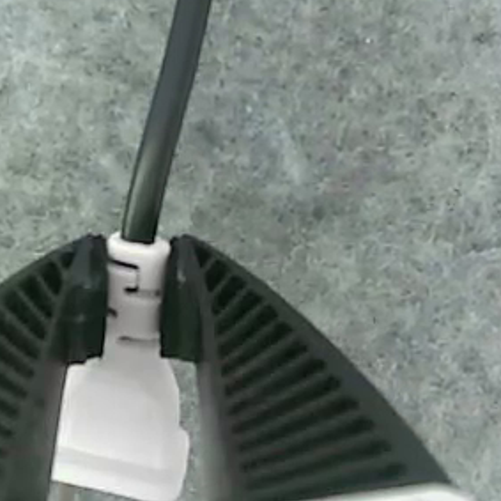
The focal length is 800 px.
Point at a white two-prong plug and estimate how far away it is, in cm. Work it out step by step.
Location: (117, 418)
Edge pixels: (116, 494), (151, 245)
Size in pixels = √((151 − 116)² + (494 − 245)²) = 251 px
Actual size ≈ 4.2 cm
Depth = focal length × actual size / size in pixels = 800 × 4.2 / 251 = 13.4 cm
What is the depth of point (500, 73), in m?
0.183
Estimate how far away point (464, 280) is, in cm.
17.6
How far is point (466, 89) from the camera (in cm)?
18.2
